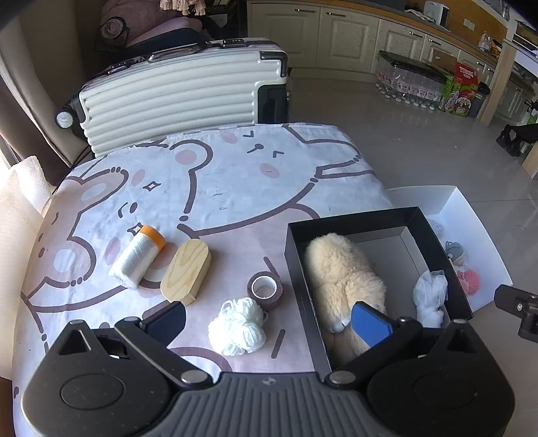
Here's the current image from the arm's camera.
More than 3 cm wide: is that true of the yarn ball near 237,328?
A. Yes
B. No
A. Yes
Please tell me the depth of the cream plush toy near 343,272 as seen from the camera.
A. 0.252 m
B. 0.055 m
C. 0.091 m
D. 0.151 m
A. 0.252 m
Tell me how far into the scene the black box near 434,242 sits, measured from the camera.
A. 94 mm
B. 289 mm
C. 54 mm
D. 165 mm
B. 289 mm
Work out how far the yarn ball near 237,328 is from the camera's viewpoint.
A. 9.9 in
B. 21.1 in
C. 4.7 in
A. 9.9 in
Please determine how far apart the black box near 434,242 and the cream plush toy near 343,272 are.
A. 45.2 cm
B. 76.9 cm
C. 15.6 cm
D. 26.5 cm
C. 15.6 cm
